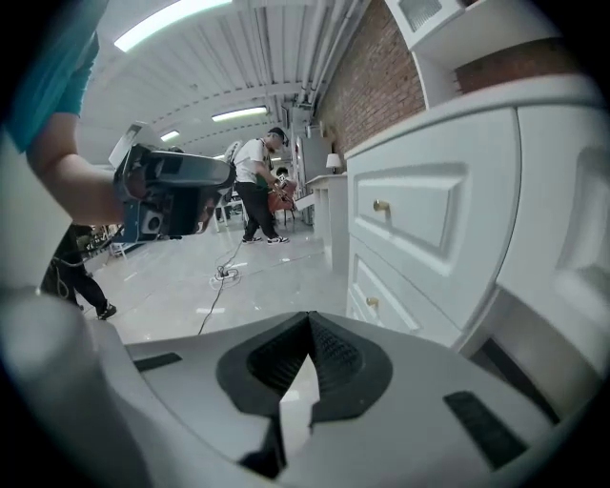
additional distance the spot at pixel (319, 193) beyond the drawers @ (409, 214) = 140.3 centimeters
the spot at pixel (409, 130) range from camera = 13.9 centimeters
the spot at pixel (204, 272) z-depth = 128.6 centimeters
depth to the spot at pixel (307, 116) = 280.4 centimeters
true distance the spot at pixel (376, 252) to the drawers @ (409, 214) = 12.8 centimeters
